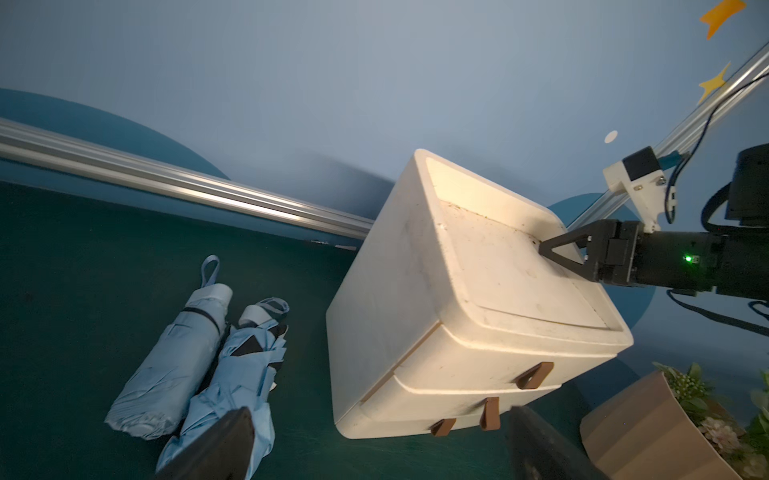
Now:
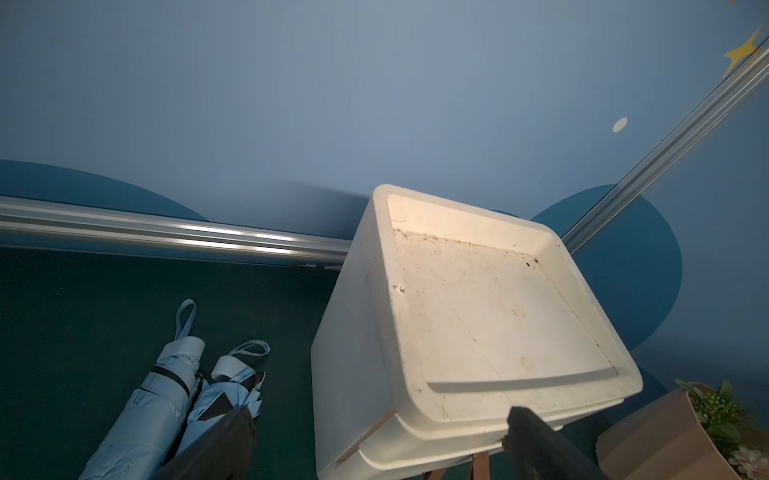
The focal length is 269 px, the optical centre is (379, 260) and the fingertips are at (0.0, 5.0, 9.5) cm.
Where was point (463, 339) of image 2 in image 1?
[490, 281]
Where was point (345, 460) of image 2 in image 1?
[373, 394]
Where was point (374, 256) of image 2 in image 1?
[416, 203]
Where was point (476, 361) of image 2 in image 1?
[501, 298]
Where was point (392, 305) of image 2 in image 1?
[438, 237]
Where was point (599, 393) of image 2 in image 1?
[601, 338]
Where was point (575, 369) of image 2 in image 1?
[579, 322]
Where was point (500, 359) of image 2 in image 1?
[520, 301]
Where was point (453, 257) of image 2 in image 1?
[474, 223]
